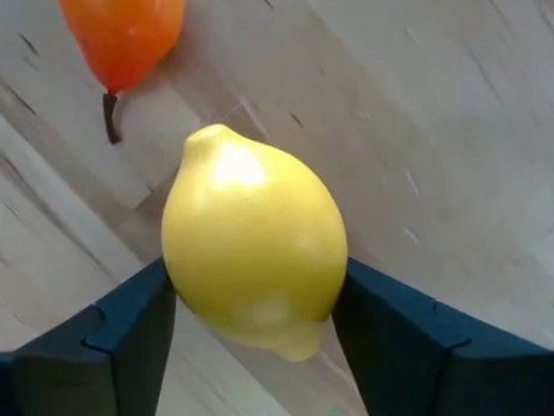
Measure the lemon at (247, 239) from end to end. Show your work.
True size ≈ 4.5 cm
Edges: (163, 210), (346, 274)
Size in the image = √((346 − 163)² + (274 − 210)²) = 194 px
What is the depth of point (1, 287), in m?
0.128
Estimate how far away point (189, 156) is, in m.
0.093
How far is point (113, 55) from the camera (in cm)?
9.5
